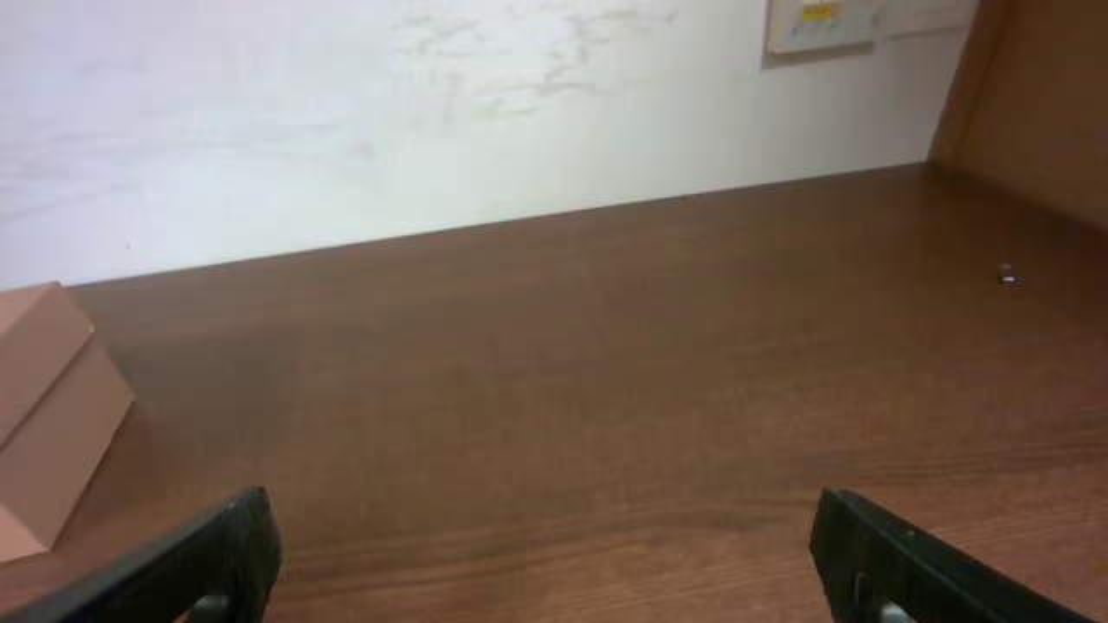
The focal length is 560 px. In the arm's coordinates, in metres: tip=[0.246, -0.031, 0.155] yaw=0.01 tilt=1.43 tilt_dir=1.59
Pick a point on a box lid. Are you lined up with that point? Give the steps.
Box lid: pixel (44, 321)
Going straight down, the gripper lands: below the picture
Gap right in the picture ~ -0.316 m
Gap up in the picture ~ 0.217 m
Picture right, in the arm's axes = (cos(yaw), sin(yaw)) = (cos(0.01), sin(0.01)) = (1.000, 0.010)
Picture up, in the arm's axes = (-sin(yaw), cos(yaw)) = (-0.010, 1.000)
Move = gap right * picture right + gap up * picture up = -0.316 * (1.000, 0.010) + 0.217 * (-0.010, 1.000) = (-0.318, 0.214) m
Goal = tip + move = (0.246, -0.031) + (-0.318, 0.214) = (-0.072, 0.183) m
Distance to move = sqrt((-0.318)**2 + 0.214**2) = 0.383 m
Lined up (within 0.02 m)? 0.383 >= 0.02, so no
